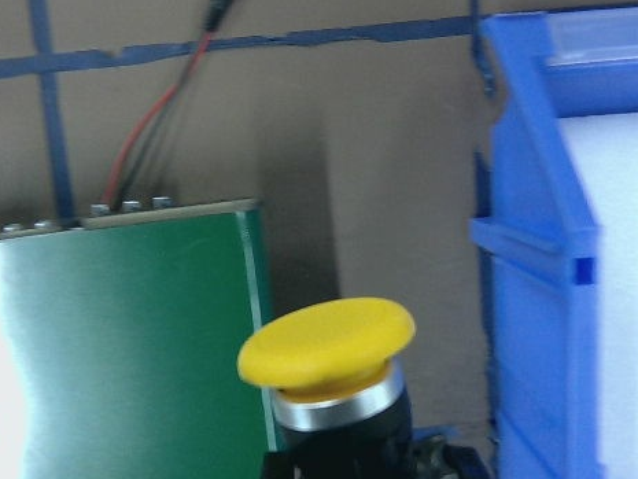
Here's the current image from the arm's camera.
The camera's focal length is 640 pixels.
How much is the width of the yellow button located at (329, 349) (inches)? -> around 1.6 inches
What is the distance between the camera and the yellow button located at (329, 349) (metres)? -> around 0.138 metres
